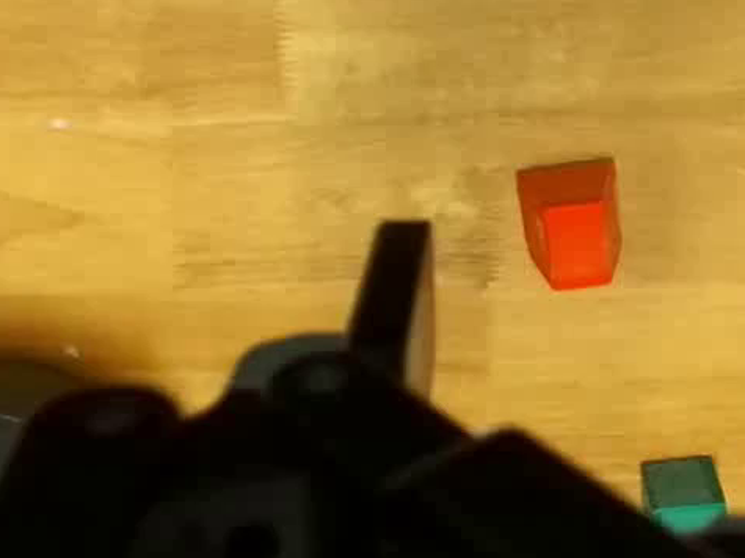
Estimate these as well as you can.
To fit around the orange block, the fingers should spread 3.7 cm.
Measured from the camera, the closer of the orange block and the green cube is the orange block.
